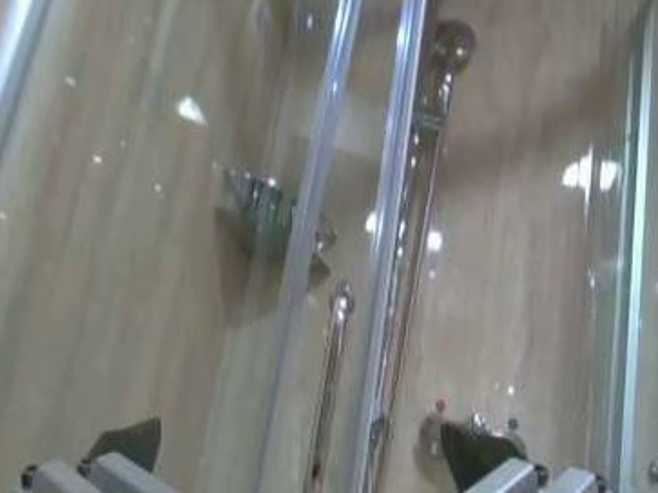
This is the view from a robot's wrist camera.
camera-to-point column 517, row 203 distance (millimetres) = 1270
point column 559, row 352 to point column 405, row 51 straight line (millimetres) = 775
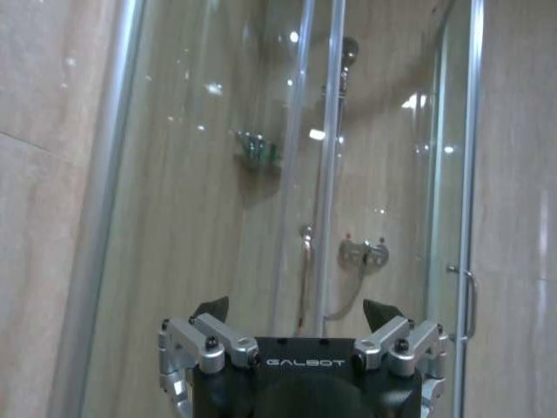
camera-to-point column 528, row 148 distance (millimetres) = 1081
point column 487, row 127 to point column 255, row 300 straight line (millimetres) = 1075
